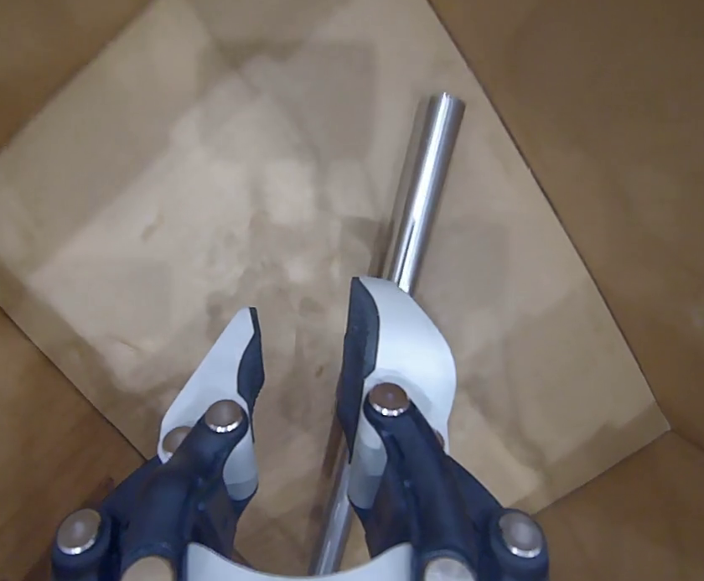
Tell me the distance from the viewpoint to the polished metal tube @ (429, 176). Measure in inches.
Roughly 6.2 inches from the viewpoint.
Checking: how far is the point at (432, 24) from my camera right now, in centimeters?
Depth: 15.8 centimeters.
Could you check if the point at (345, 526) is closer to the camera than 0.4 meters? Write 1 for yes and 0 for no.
1
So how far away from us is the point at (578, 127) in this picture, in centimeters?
Somewhere near 12.9 centimeters.
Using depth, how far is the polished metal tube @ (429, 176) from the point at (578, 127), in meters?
Somewhere around 0.051 meters.
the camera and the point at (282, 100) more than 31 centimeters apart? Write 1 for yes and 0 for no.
0
